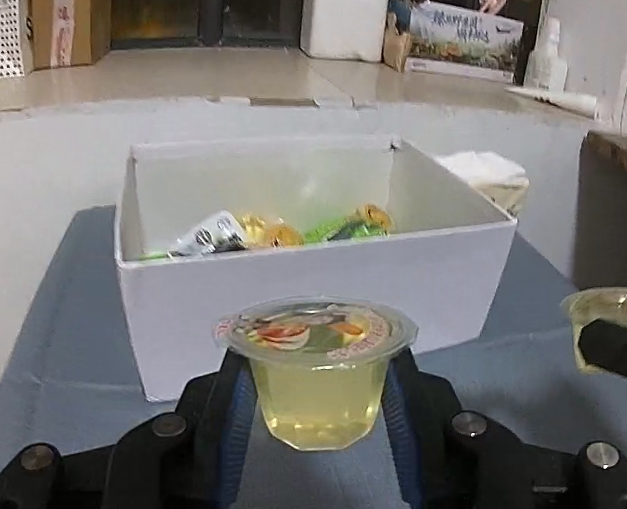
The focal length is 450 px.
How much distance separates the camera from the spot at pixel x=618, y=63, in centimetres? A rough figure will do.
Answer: 67 cm
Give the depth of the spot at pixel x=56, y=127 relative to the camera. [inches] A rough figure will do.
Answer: 20 in
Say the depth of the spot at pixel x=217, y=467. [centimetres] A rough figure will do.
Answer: 7 cm
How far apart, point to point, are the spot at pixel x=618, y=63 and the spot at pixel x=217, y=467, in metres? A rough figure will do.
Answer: 0.94 m
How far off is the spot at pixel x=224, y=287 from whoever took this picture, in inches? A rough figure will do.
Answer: 10 in
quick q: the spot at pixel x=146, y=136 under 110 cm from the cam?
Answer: Yes
